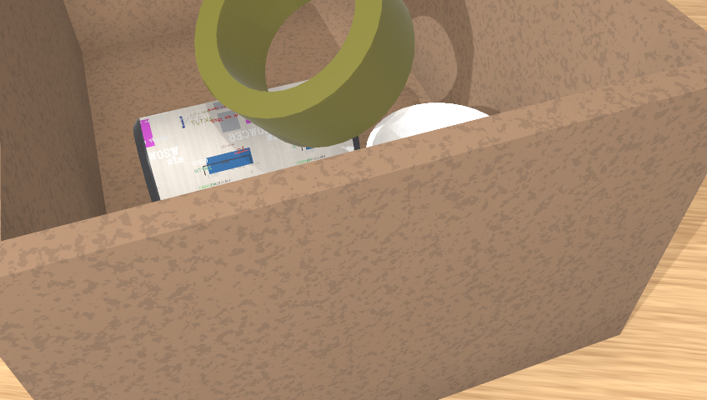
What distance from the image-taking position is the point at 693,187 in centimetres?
26.9

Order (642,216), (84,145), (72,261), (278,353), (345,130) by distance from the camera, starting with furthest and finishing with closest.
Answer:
1. (84,145)
2. (345,130)
3. (642,216)
4. (278,353)
5. (72,261)

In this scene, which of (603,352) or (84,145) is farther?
(84,145)

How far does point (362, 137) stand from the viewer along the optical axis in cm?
45.7

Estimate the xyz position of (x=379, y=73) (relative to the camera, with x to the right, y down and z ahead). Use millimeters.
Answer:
(12, -60, 315)

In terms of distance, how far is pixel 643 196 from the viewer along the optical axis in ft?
0.853

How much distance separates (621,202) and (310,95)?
0.141m

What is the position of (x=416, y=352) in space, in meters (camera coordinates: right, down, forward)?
(0.027, 0.065, 0.285)

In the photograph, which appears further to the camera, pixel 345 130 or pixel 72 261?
pixel 345 130

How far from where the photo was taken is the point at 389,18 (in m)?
0.309

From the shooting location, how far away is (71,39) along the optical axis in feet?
1.573

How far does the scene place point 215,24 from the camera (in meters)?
0.336

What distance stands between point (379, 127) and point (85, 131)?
0.195 metres

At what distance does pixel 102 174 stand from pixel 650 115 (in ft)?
1.109

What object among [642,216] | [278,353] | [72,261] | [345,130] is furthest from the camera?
[345,130]

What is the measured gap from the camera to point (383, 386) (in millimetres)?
297

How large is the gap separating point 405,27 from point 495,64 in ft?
0.243

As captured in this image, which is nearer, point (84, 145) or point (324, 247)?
point (324, 247)

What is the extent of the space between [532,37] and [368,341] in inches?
6.98

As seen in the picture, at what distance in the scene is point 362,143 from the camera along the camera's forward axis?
1.487 feet

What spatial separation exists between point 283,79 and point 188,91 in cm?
7.0

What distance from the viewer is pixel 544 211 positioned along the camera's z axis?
0.242 metres

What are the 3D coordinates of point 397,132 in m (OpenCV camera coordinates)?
(0.024, -0.037, 0.366)
